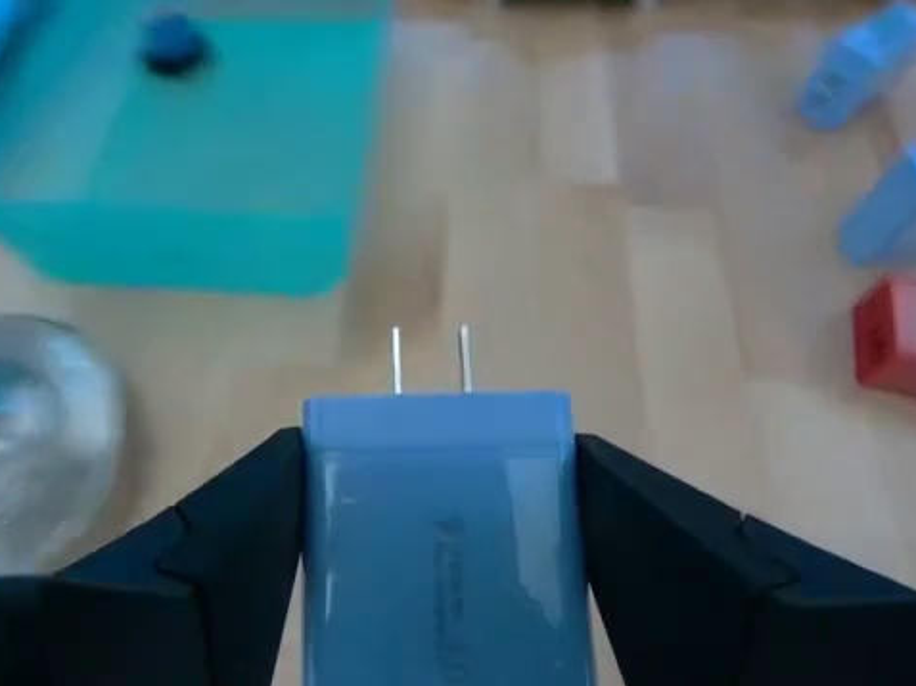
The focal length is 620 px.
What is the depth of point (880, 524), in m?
0.244
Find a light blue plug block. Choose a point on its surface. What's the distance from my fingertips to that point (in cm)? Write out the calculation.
Where the fingertips would meet: pixel (435, 460), depth ≈ 11.0 cm
Light blue plug block: pixel (441, 537), depth ≈ 9.4 cm
Forward = object depth − fingertip depth = 9.4 − 11.0 = -1.6 cm
Right of the fingertips ≈ 0.0 cm
Down from the fingertips ≈ 0.9 cm
Straight-line distance = √(forward² + right² + down²) = √((-1.6)² + 0.0² + 0.9²) = 1.8 cm
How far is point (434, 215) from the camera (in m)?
0.338
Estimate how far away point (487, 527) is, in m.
0.094
